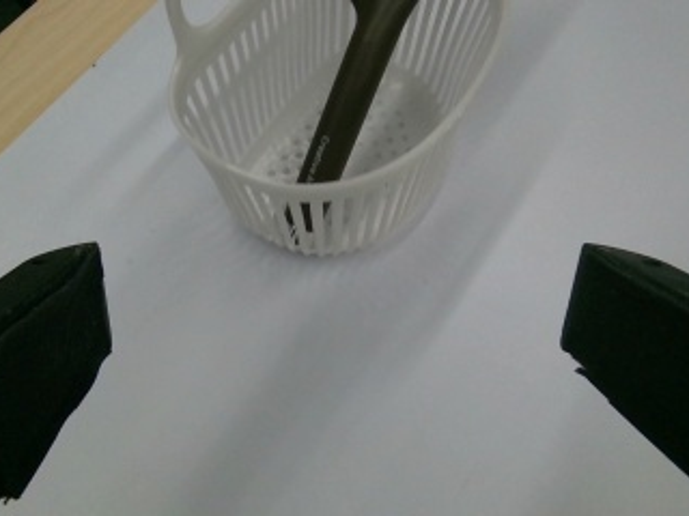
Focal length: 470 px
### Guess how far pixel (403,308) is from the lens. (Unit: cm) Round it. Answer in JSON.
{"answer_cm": 23}

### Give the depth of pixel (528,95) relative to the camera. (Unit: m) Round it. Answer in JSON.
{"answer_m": 0.27}

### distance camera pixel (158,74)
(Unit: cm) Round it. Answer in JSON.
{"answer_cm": 27}

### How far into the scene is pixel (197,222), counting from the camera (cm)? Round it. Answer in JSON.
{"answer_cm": 24}

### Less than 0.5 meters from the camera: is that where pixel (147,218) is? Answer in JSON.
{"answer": true}

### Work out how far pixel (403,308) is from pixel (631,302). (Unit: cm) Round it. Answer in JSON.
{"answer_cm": 15}

